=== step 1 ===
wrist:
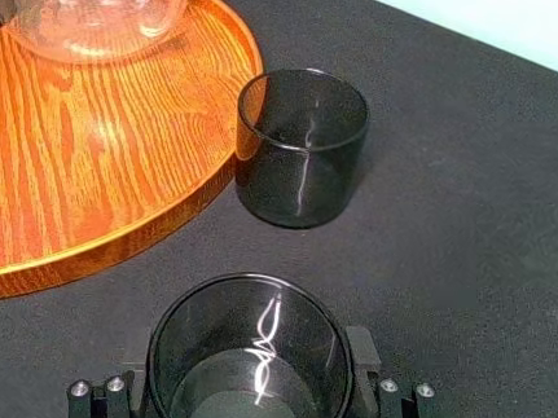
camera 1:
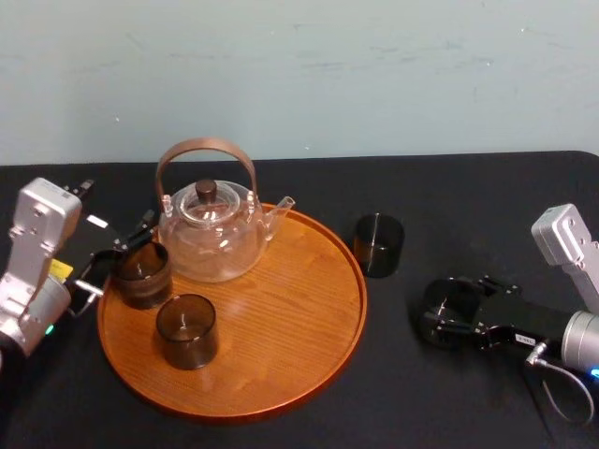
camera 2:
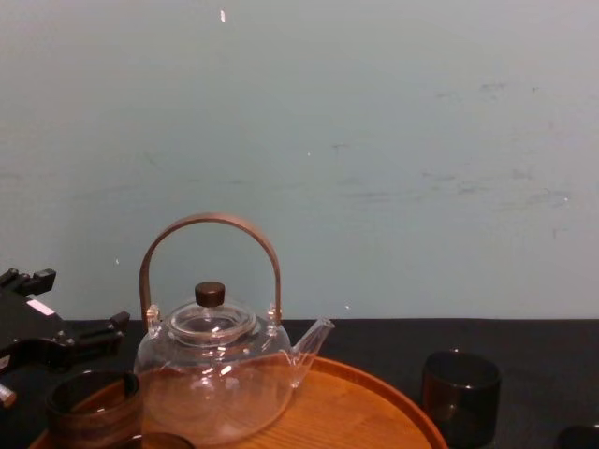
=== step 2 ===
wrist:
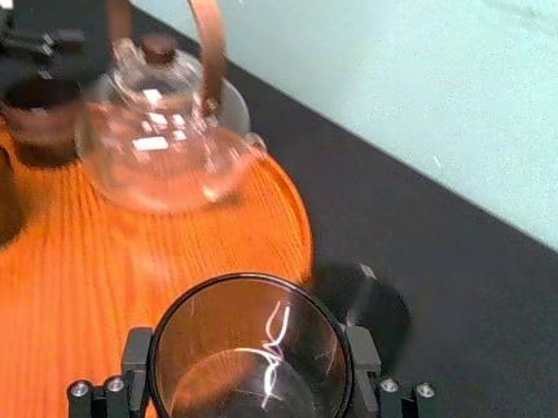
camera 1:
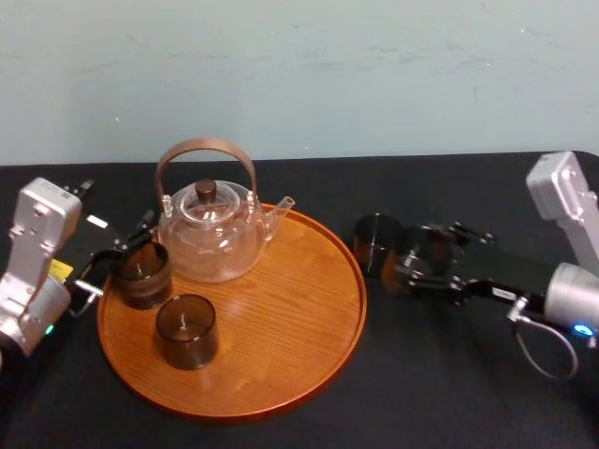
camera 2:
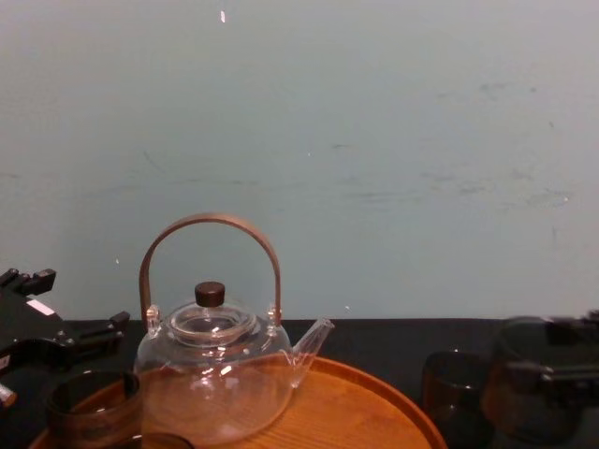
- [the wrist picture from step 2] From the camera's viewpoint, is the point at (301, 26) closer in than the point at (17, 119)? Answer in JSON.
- {"value": false}
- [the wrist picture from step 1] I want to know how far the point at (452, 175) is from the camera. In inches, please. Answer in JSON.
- {"value_in": 12.1}
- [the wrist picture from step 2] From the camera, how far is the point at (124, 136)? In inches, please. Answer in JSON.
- {"value_in": 14.5}
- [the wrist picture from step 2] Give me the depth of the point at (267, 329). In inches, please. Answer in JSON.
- {"value_in": 7.9}
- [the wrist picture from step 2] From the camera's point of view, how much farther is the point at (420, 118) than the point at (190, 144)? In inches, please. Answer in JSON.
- {"value_in": 4.4}
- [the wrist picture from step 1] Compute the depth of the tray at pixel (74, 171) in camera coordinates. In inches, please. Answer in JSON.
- {"value_in": 11.3}
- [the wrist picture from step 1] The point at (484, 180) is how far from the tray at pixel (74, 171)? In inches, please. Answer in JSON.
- {"value_in": 9.4}
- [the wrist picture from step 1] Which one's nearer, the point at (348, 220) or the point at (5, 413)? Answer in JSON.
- {"value": "point at (5, 413)"}
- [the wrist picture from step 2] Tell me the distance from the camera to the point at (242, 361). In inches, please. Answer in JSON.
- {"value_in": 8.0}
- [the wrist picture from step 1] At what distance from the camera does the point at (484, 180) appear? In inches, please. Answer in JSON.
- {"value_in": 12.1}
